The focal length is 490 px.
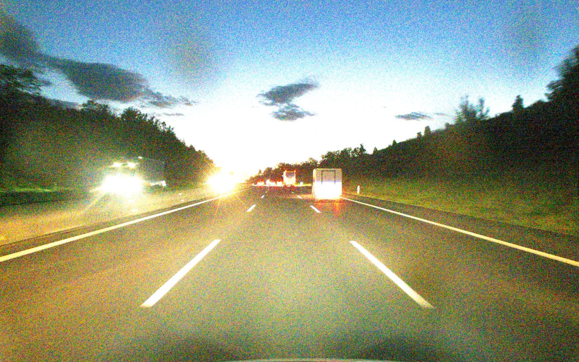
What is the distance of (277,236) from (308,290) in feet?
21.9

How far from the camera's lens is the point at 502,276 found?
7.86 m

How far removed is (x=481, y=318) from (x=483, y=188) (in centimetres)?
2990

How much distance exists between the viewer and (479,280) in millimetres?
7684

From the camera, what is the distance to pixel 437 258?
390 inches

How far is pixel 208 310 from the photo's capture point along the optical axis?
5755mm

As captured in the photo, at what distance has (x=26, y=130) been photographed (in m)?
60.6

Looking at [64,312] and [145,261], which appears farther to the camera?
[145,261]

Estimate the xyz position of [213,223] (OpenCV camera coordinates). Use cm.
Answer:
(-285, 152, 1715)

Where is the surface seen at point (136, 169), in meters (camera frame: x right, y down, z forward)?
(-20.11, -1.05, 62.10)

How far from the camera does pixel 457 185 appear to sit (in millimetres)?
38435

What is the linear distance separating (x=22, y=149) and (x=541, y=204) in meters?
55.3

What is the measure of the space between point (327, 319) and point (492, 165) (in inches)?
1336

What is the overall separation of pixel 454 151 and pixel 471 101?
668 cm

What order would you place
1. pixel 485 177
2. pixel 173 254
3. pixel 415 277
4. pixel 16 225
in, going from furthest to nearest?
1. pixel 485 177
2. pixel 16 225
3. pixel 173 254
4. pixel 415 277

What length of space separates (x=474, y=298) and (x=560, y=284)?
1866 mm

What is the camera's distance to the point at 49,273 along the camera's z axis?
8.04 meters

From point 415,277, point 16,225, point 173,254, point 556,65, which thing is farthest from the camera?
point 556,65

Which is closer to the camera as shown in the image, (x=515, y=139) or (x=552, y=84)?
(x=552, y=84)

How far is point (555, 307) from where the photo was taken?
606 cm

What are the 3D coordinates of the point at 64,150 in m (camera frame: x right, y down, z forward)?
(-30.97, -3.47, 65.55)

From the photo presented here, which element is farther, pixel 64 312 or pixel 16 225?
pixel 16 225

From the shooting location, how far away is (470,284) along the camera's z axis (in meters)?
7.33
